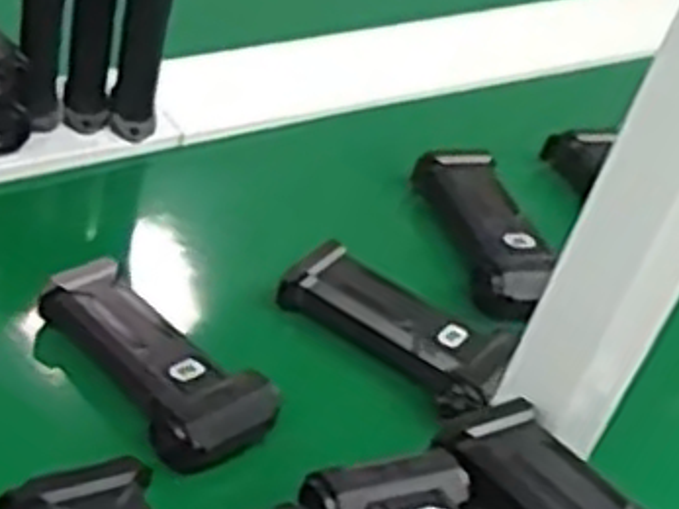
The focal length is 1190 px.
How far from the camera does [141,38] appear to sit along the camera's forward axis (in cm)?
86.7

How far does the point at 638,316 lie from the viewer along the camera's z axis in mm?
584

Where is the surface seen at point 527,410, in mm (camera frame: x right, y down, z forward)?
(89, 77, 609)

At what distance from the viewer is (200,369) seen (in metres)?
0.68

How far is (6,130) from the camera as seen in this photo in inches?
32.80

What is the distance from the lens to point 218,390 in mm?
666

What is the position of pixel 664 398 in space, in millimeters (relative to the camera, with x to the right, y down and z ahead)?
(192, 89, 776)

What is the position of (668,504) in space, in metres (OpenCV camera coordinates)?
(0.176, 0.139, 0.699)

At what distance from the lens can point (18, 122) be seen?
0.83 metres

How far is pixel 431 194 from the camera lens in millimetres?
905

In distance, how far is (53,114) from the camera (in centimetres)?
87.0

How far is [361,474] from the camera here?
54.1cm
